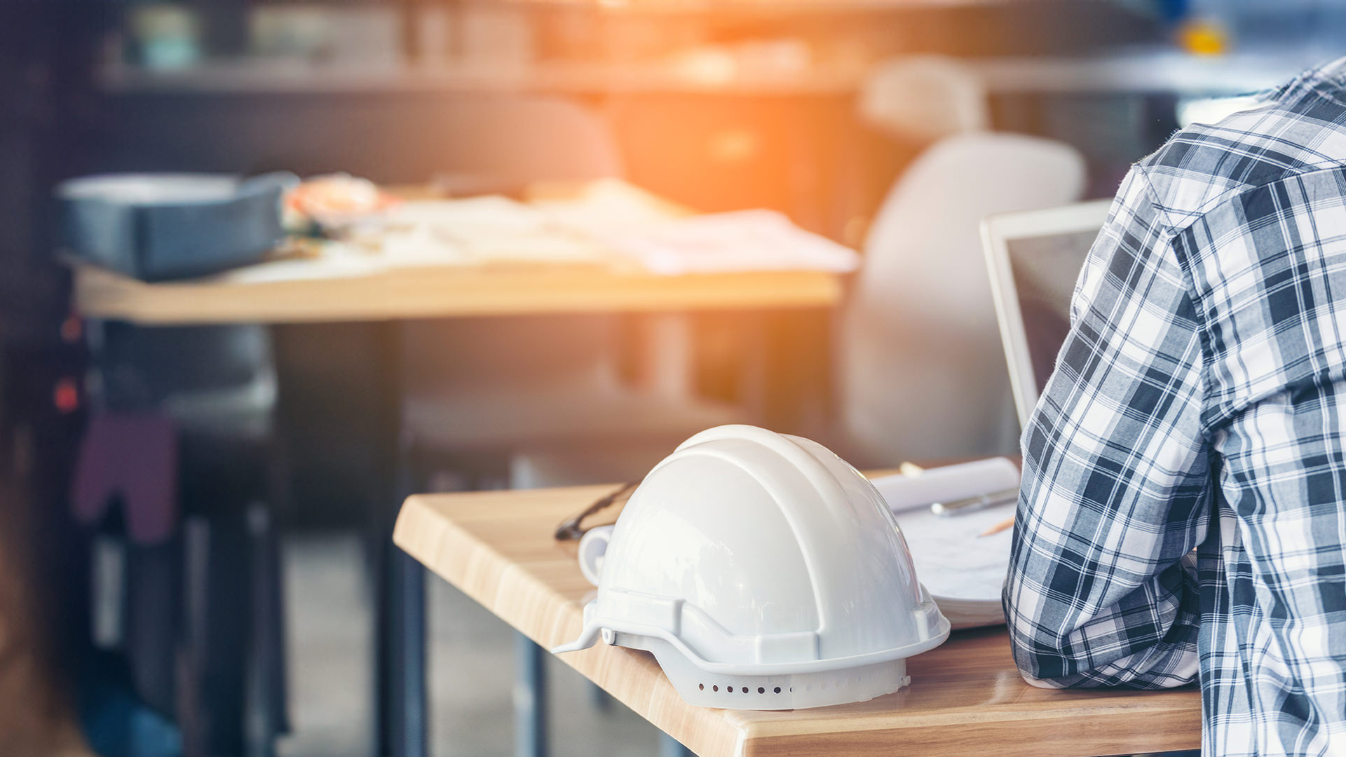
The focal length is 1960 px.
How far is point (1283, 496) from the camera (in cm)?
126.7
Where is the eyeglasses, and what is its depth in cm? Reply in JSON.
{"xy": [599, 504], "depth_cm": 165.9}
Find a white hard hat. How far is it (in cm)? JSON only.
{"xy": [760, 577], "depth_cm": 127.0}
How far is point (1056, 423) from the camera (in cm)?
132.8
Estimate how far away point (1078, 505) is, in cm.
131.2
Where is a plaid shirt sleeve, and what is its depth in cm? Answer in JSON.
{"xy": [1113, 474], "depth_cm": 129.8}
